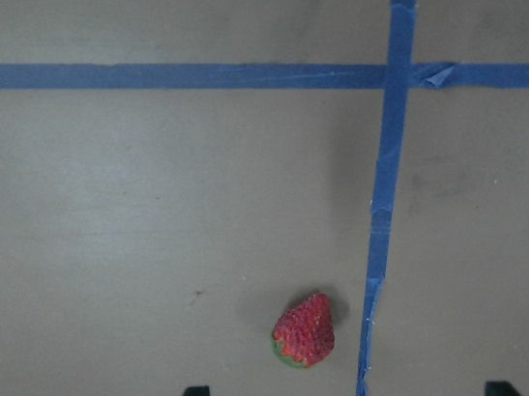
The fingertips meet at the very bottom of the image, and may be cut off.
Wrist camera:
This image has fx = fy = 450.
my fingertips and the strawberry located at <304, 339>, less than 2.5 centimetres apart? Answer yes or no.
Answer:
no
